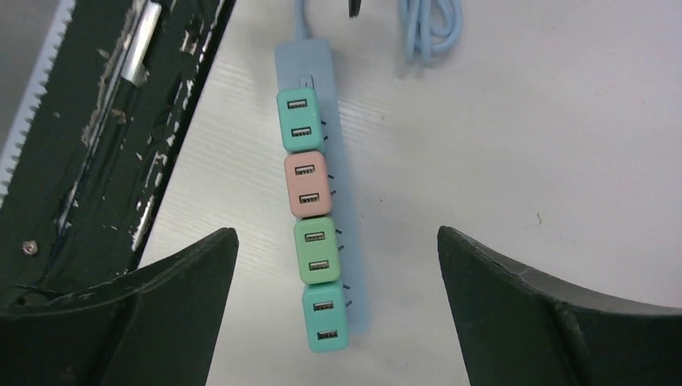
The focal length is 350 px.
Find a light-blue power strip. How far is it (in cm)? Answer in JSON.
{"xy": [316, 56], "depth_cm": 26.7}
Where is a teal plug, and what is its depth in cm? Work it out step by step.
Location: (297, 121)
Edges: (295, 88), (304, 150)
Span in pixels = sqrt((304 - 295)^2 + (150 - 88)^2) = 63 px
Physical span: about 4.0 cm
Depth = focal length * physical span / span in pixels = 350 * 4.0 / 63 = 22.2 cm
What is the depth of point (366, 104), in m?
0.295
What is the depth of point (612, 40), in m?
0.303
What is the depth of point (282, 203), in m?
0.289
